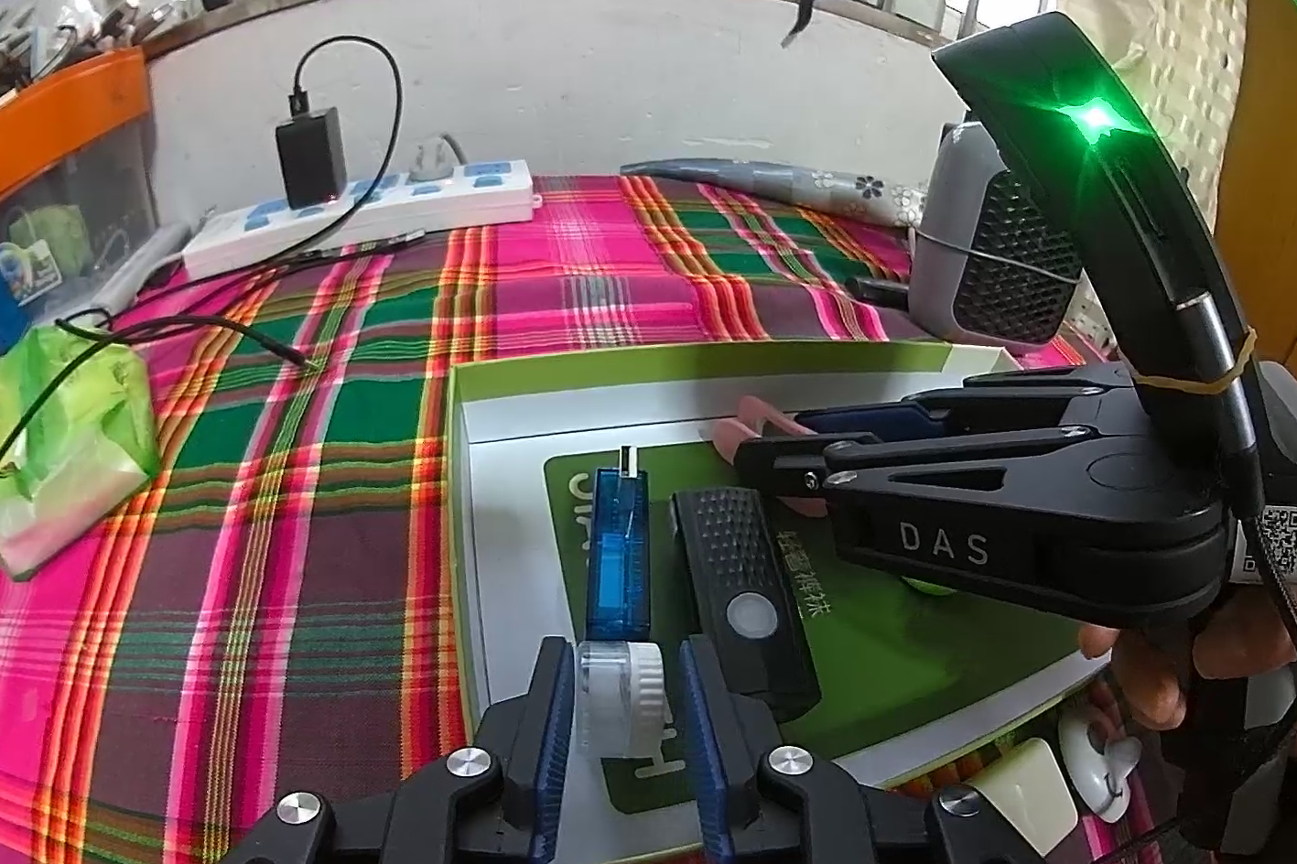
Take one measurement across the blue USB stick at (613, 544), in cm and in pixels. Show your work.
Physical span ≈ 1.5 cm
Edge pixels: (589, 544), (649, 544)
Span in the image = 649 - 589 = 60 px
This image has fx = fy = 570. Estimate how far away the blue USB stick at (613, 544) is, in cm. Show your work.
Depth = focal length * physical span / span in the image = 570 * 1.5 / 60 = 14.2 cm
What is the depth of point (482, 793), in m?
0.073
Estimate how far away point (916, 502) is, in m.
0.091
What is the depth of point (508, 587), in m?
0.157
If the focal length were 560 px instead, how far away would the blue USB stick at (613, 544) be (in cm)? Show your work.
Depth = focal length * physical span / span in the image = 560 * 1.5 / 60 = 14.0 cm
